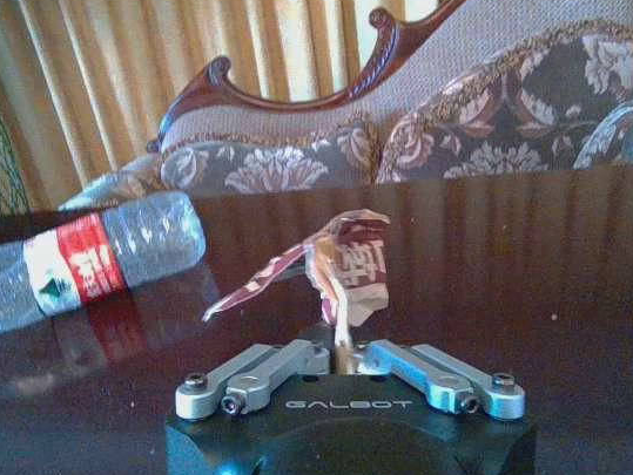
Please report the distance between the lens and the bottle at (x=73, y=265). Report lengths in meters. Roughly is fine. ~0.30m
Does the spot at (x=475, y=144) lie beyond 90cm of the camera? yes
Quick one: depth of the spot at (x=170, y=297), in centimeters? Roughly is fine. ~33cm
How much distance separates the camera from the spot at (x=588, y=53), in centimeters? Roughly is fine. ~118cm
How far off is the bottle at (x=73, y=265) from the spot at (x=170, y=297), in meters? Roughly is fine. ~0.07m
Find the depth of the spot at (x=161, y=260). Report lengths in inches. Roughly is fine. ~13in
